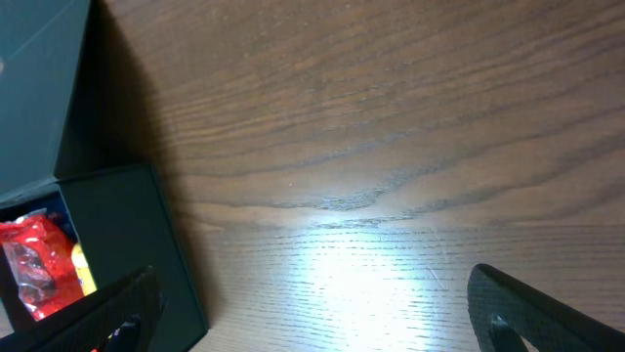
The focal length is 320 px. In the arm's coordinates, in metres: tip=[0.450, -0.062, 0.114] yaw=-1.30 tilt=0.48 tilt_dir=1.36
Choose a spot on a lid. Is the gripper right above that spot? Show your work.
Lid: at (42, 23)
Spot straight below the gripper: (390, 192)
Offset right in the image ≈ -0.367 m
Offset up in the image ≈ 0.137 m
Image right, in the arm's axes = (cos(yaw), sin(yaw)) = (cos(-1.30), sin(-1.30)) = (0.267, -0.964)
Image up, in the arm's axes = (-sin(yaw), cos(yaw)) = (0.964, 0.267)
Move = offset right * image right + offset up * image up = -0.367 * (0.267, -0.964) + 0.137 * (0.964, 0.267) = (0.034, 0.390) m
New position = tip + move = (0.450, -0.062) + (0.034, 0.390) = (0.484, 0.328) m
Distance to move = sqrt(0.034^2 + 0.390^2) = 0.391 m
Lined up (within 0.02 m)? 0.391 >= 0.02, so no
